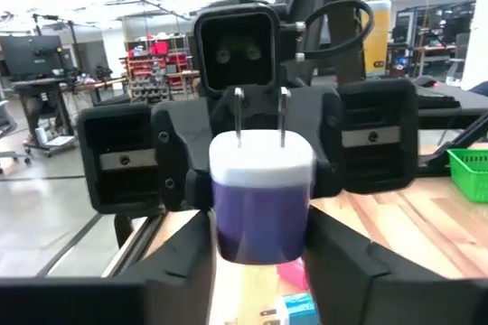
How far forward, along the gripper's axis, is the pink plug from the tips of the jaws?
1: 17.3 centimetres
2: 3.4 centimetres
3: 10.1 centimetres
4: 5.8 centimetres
1
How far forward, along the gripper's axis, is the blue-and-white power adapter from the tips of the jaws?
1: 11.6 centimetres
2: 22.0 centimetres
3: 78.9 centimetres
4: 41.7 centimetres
1
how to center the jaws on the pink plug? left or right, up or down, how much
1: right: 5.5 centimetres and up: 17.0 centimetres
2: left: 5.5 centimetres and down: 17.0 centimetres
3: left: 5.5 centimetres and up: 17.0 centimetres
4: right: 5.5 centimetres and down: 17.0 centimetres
4
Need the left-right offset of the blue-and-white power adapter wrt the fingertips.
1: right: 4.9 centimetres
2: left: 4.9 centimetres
1
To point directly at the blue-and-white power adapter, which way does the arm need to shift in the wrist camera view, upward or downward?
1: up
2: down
2
